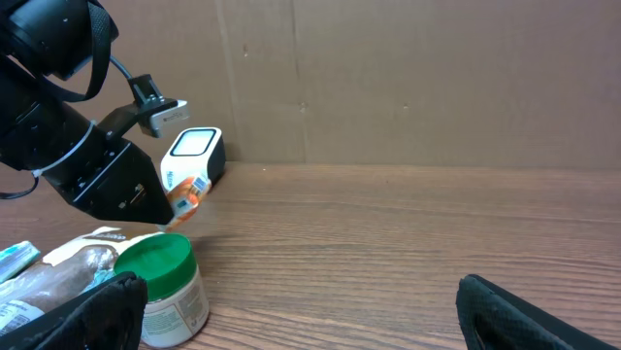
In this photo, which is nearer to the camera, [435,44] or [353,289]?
[353,289]

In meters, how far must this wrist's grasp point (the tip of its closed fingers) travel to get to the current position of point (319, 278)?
0.27

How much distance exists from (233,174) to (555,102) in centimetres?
57.9

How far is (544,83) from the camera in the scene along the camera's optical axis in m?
0.50

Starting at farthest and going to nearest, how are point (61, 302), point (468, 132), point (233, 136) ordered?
point (233, 136) > point (468, 132) > point (61, 302)

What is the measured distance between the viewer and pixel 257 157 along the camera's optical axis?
2.254ft

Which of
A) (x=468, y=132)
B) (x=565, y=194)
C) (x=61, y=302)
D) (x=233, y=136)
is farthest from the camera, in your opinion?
(x=233, y=136)

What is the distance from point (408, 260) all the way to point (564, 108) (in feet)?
1.26

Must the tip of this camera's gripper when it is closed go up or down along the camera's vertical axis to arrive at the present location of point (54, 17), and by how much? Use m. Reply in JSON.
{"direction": "up", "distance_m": 0.142}

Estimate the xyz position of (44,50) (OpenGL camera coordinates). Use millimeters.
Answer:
(-182, 85, -215)

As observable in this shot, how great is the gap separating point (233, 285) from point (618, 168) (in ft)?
2.11

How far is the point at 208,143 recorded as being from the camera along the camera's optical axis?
1.916ft

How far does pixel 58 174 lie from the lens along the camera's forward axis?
0.24 meters

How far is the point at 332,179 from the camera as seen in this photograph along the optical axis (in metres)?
0.58

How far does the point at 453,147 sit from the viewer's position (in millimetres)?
575

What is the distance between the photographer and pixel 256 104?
0.63 meters

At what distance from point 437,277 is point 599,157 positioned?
1.369 ft

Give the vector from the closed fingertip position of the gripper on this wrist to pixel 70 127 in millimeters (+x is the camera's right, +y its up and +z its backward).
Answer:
(-182, 70, -144)

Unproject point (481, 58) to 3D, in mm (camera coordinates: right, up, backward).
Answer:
(281, 185, -504)

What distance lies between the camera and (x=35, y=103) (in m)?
0.22

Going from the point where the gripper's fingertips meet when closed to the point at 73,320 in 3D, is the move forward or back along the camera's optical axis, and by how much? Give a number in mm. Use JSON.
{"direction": "back", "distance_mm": 28}

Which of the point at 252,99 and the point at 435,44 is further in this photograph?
the point at 252,99

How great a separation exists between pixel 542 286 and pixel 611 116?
1.185 ft

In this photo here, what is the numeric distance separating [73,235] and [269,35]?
459 millimetres

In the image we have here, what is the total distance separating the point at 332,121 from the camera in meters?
0.61

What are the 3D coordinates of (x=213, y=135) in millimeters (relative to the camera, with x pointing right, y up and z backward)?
(-179, 72, -601)

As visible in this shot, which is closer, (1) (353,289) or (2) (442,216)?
(1) (353,289)
